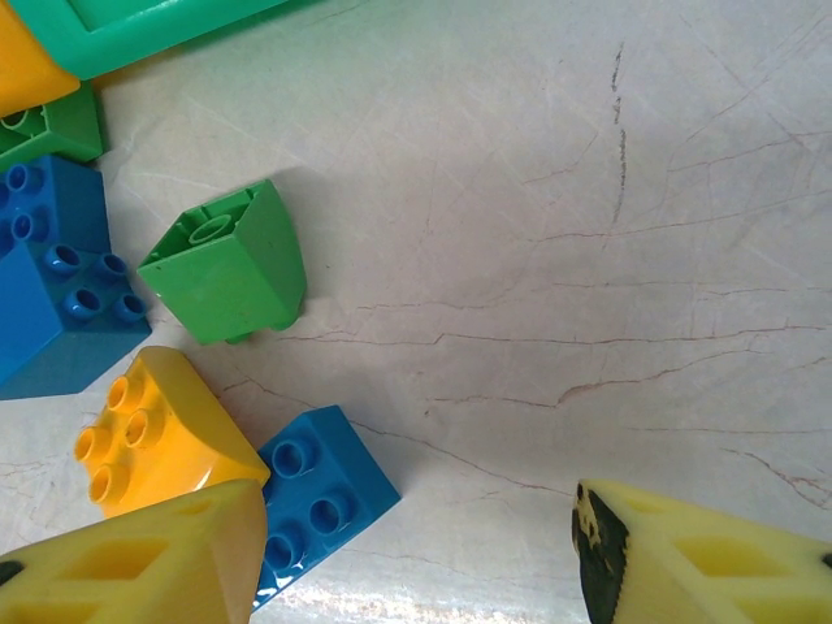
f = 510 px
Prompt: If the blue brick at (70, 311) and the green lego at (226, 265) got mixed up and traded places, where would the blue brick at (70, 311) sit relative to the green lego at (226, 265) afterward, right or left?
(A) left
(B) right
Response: (B) right

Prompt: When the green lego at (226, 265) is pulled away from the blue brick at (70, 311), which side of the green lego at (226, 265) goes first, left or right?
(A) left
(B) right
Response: (B) right

